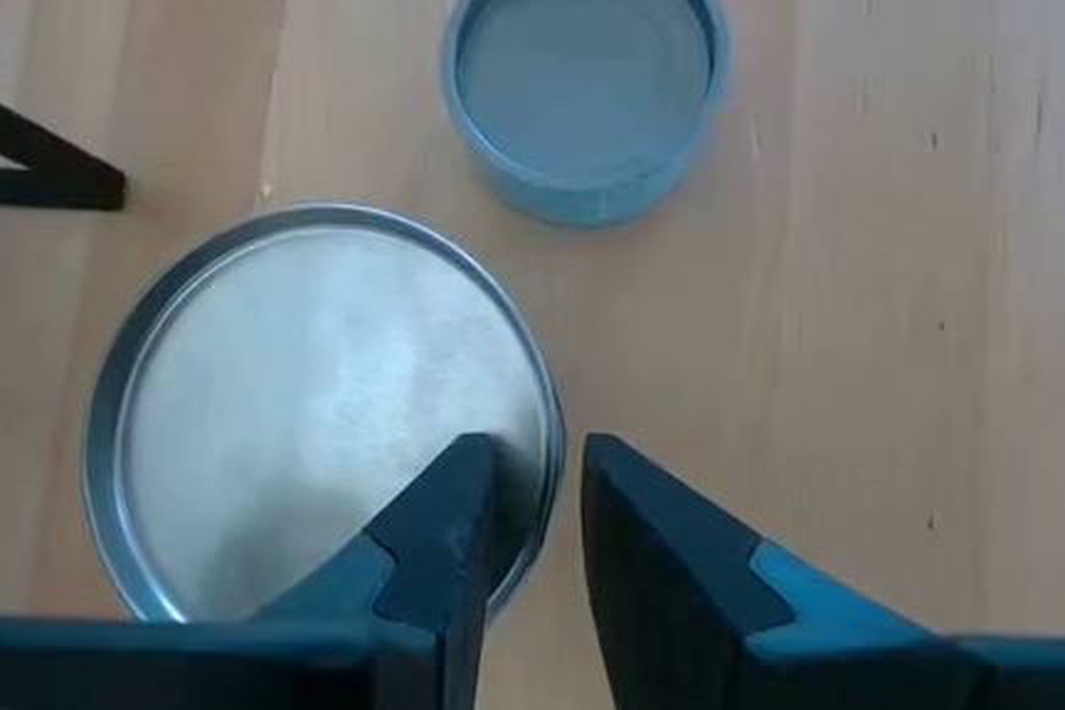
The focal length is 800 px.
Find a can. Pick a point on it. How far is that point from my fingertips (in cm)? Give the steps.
Where the fingertips would meet: pixel (531, 467), depth ≈ 11.0 cm
Can: pixel (329, 346), depth ≈ 11.4 cm
Forward = object depth − fingertip depth = 11.4 − 11.0 = 0.4 cm
Right of the fingertips ≈ -2.8 cm
Down from the fingertips ≈ -1.6 cm
Straight-line distance = √(forward² + right² + down²) = √(0.4² + (-2.8)² + (-1.6)²) = 3.2 cm
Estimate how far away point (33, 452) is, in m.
0.223
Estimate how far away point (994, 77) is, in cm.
19.7
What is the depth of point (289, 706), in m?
0.036
